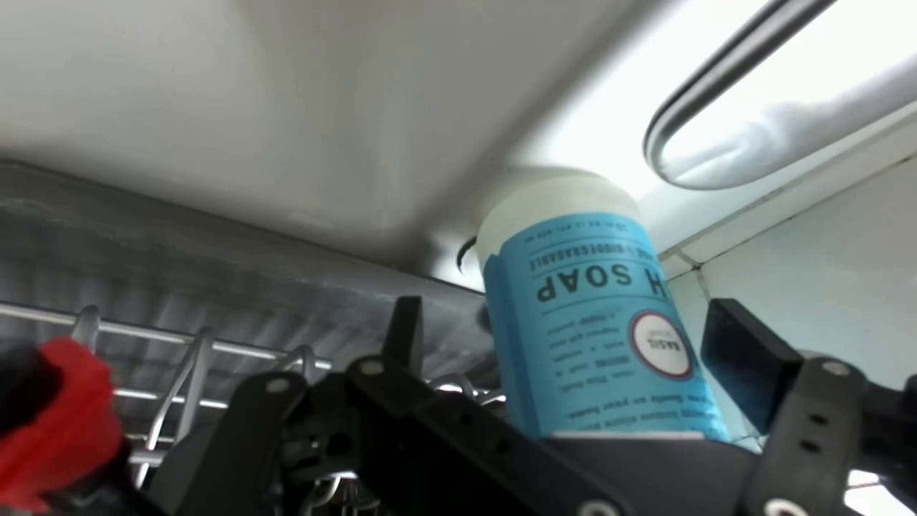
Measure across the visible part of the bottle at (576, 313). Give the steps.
Real size ≈ 5.5 cm
Endpoints: (492, 330), (670, 295)
Apparent size = sqrt((670 - 492)^2 + (330 - 295)^2) = 181 px
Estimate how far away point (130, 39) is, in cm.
12.9
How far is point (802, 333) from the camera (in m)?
0.190
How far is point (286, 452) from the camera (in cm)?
9.6
